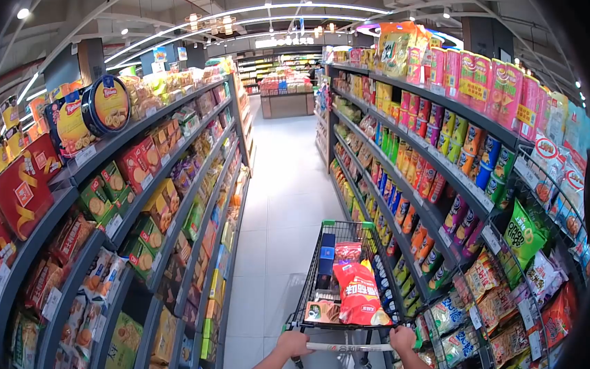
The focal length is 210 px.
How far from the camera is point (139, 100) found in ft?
2.486

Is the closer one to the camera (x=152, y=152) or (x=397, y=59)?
(x=152, y=152)

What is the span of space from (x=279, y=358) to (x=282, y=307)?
3.852 ft

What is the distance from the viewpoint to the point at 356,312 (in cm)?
78.8

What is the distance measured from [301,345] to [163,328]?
65.3 centimetres

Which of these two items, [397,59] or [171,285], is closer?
[171,285]

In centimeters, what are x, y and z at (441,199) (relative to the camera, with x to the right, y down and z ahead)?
(82.8, 6.9, 98.1)

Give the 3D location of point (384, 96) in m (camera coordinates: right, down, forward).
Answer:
(0.601, -0.587, 1.236)

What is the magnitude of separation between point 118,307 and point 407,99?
161.3 cm

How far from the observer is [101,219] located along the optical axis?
0.484m

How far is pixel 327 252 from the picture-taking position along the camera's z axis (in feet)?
3.718

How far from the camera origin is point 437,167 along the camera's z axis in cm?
84.0

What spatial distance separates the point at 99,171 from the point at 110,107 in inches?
10.83

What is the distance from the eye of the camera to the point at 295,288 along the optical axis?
1646 mm

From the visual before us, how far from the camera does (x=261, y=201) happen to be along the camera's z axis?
2623 mm

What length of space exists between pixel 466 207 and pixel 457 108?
39.6 centimetres

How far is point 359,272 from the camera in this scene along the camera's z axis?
3.273 feet

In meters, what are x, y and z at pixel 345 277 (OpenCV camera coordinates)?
(0.270, 0.472, 1.000)

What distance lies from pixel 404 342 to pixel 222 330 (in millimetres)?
1317

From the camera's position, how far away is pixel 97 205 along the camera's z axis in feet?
1.550
